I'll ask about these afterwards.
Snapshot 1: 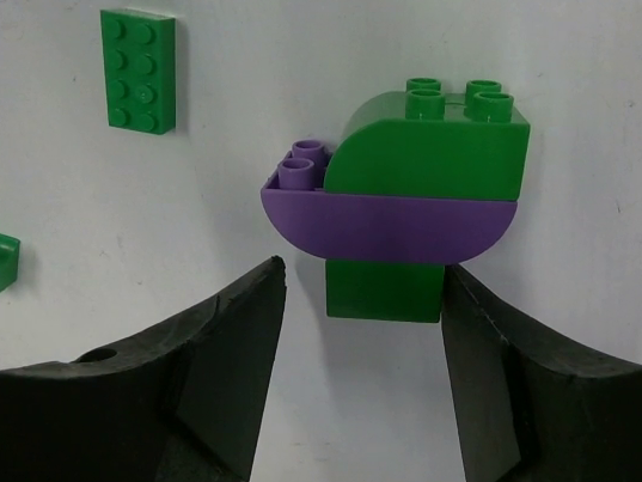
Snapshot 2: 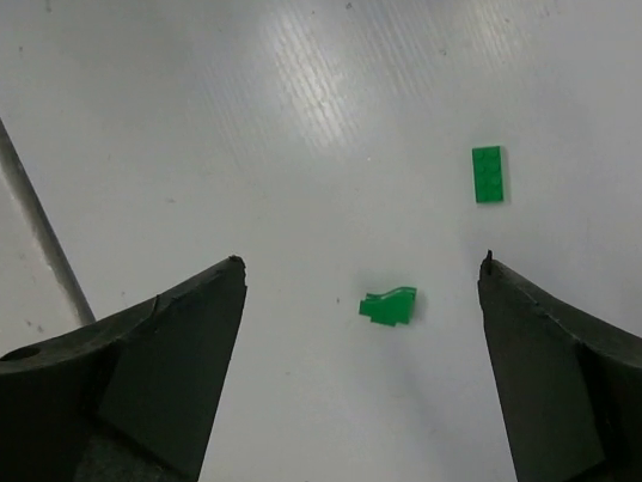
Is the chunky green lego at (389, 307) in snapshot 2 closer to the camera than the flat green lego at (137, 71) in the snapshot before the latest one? No.
